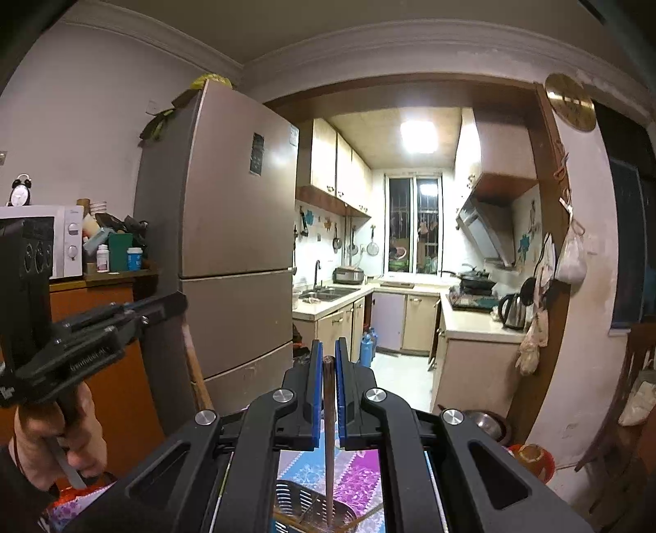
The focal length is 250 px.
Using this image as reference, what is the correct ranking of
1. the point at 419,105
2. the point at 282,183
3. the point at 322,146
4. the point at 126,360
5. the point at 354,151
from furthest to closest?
the point at 354,151 > the point at 322,146 > the point at 419,105 > the point at 282,183 > the point at 126,360

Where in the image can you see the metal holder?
[295, 502]

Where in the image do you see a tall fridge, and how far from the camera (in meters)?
(230, 230), 0.807 meters

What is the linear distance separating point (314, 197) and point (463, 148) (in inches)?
54.30

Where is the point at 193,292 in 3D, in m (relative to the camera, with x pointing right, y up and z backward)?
(-0.408, -0.038, -0.698)

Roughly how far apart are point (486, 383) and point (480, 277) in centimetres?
87.9

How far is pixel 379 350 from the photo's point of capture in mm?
2911

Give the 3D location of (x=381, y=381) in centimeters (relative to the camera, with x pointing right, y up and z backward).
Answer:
(51.7, -95.5, -220.3)

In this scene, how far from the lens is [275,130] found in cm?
92.4

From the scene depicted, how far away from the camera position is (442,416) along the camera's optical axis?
0.216 ft

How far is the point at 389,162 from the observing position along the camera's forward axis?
2.84 m

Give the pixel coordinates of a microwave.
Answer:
(62,238)

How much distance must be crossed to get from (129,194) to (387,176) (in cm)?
299.8

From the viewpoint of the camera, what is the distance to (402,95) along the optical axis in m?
1.05

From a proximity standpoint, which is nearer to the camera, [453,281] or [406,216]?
[453,281]

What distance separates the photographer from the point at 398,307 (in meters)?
2.74

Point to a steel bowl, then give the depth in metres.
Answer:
(488, 422), 1.042 metres

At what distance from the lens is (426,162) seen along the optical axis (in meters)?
2.67

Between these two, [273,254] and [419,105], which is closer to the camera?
[273,254]

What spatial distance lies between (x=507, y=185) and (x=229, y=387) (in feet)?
5.92

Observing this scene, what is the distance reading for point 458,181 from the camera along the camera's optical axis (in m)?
2.33
